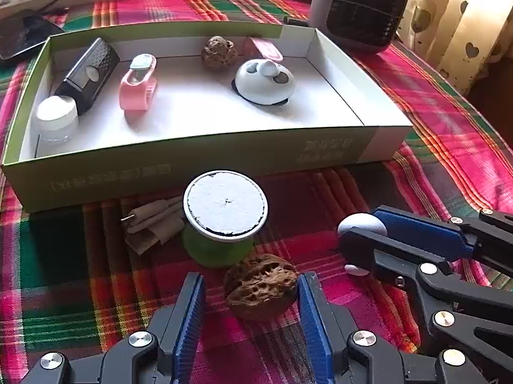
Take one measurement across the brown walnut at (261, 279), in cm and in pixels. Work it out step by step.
True size ≈ 2.8 cm
Opposite edges: (255, 320), (265, 253)
Size in pixels = √((265 - 255)² + (320 - 253)²) = 68 px
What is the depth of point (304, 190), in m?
0.176
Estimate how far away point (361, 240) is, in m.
0.134
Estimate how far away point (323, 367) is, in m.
0.074
